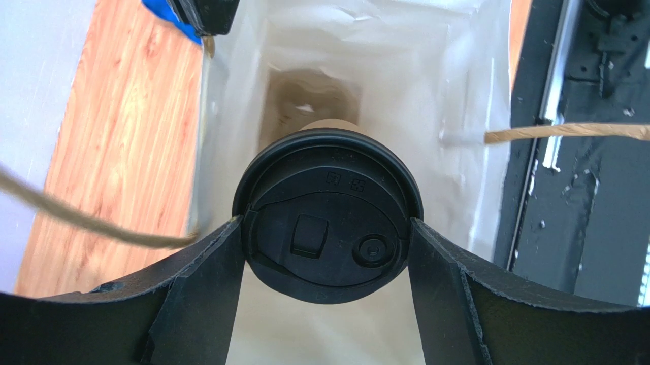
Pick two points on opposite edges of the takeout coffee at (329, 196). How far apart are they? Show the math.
Physical size ~ 7.8 cm
Edge pixels: (301, 299), (348, 130)
Apparent size = sqrt((348 - 301)**2 + (299 - 130)**2) = 175 px
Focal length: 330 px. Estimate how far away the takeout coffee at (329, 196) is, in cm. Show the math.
Distance = focal length * physical size / apparent size = 330 * 7.8 / 175 = 14.7 cm
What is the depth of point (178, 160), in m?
0.507
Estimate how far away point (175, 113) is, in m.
0.518
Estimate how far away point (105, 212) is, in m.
0.533
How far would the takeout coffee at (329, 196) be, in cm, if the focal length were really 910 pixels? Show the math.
Distance = focal length * physical size / apparent size = 910 * 7.8 / 175 = 40.6 cm
